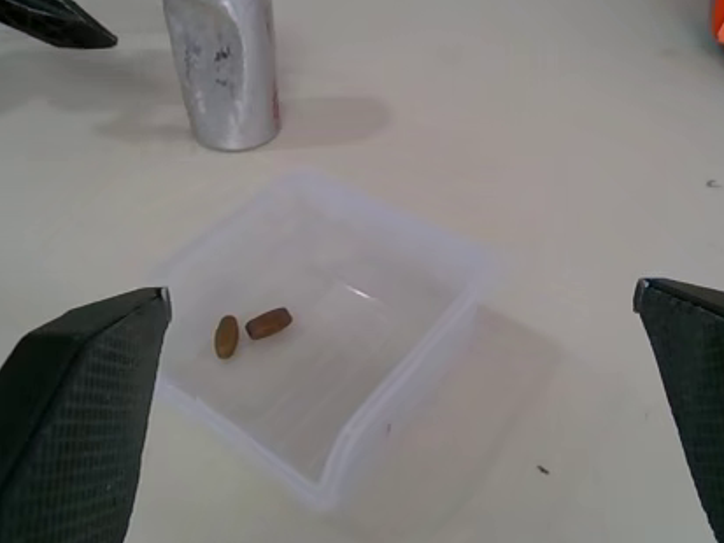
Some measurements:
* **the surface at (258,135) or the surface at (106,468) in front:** surface at (106,468)
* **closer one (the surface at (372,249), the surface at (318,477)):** surface at (318,477)
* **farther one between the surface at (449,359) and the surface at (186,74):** surface at (186,74)
